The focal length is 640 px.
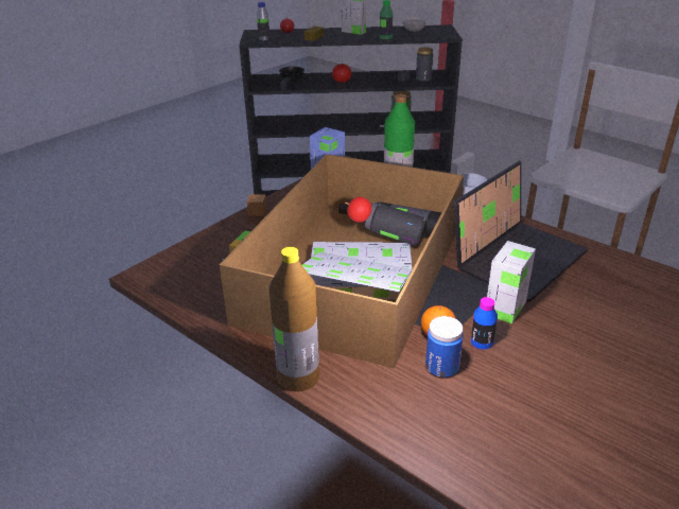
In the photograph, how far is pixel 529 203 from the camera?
276.7 centimetres

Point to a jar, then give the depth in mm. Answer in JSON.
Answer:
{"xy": [396, 224], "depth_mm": 1641}

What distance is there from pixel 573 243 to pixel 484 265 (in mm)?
276

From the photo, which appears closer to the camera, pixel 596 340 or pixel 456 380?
pixel 456 380

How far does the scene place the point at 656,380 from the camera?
4.314 ft

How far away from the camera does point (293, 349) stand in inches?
48.81

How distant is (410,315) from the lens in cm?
140.1

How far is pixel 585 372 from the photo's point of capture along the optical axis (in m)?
1.34

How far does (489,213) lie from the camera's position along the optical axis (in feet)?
5.52

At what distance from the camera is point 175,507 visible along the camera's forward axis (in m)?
1.93

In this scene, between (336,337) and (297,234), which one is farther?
(297,234)

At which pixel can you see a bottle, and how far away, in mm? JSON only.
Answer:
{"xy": [399, 135], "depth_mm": 1854}

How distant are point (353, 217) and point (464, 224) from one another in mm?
276

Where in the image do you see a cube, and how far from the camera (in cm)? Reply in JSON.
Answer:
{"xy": [257, 205], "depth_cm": 187.6}

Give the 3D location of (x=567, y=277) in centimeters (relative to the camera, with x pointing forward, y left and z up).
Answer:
(161.8, -57.3, -5.7)

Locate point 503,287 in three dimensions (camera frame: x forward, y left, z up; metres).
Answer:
(1.435, -0.366, -0.075)

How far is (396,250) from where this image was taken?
5.429 feet

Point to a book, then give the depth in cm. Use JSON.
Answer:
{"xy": [358, 270], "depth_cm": 150.2}

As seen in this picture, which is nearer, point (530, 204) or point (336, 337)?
point (336, 337)

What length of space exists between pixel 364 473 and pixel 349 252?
78.9 centimetres

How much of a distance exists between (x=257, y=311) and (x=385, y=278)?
0.984 feet
